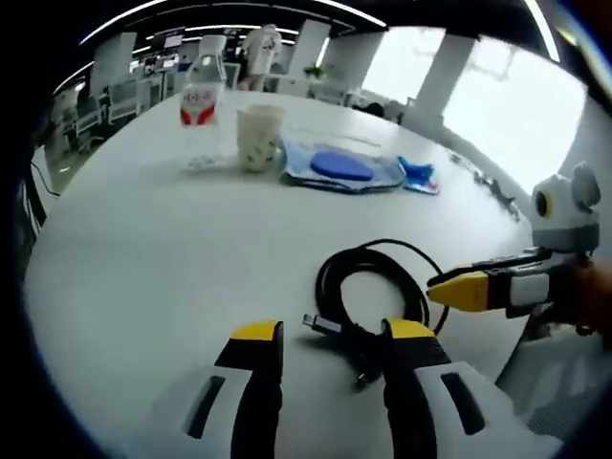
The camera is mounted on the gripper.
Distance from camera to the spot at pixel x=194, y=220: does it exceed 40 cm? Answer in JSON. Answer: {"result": false}
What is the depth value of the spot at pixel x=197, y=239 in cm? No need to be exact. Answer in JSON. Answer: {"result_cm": 15}
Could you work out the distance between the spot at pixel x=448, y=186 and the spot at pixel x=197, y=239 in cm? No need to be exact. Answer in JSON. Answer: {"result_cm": 59}
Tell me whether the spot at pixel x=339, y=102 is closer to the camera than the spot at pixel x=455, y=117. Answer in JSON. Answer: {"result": false}
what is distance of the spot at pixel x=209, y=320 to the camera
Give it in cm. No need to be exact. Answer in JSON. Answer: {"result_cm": 11}
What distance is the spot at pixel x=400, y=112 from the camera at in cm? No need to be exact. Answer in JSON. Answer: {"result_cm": 240}
